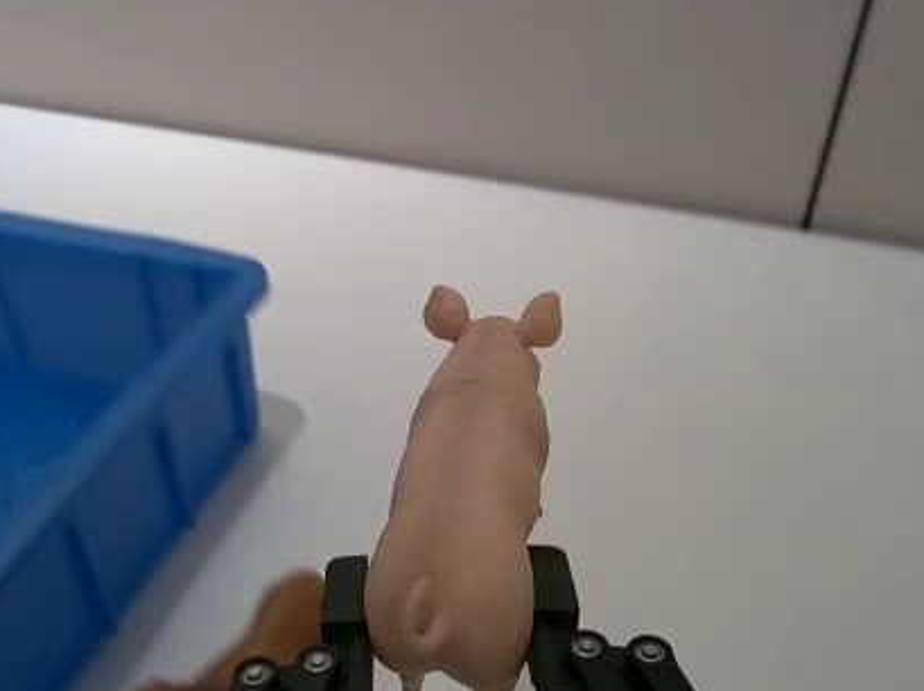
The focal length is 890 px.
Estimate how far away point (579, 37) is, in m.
0.474
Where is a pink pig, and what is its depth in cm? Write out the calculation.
Location: (452, 585)
Endpoints: (391, 508), (535, 522)
Size in pixels = √((535 - 391)² + (522 - 508)²) = 145 px
Physical size ≈ 2.7 cm
Depth = focal length · physical size / size in pixels = 890 · 2.7 / 145 = 16.6 cm
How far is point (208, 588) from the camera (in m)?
0.298
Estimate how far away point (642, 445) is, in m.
0.353
